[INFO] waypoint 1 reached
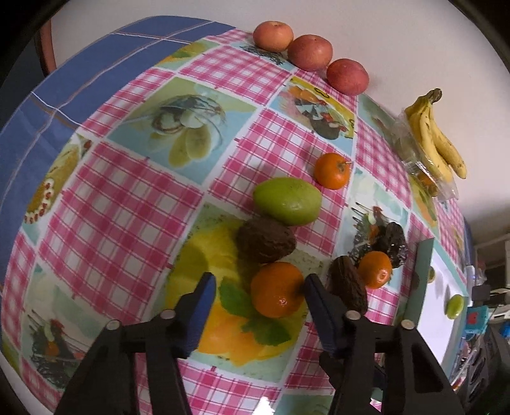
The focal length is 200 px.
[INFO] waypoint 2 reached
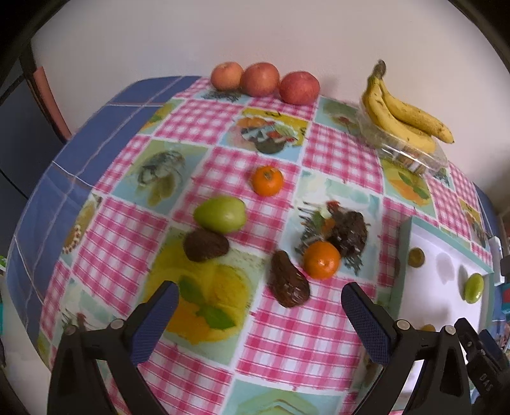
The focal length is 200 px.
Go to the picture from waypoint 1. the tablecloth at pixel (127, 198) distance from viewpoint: 12.6 cm
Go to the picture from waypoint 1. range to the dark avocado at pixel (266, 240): 12.2 cm
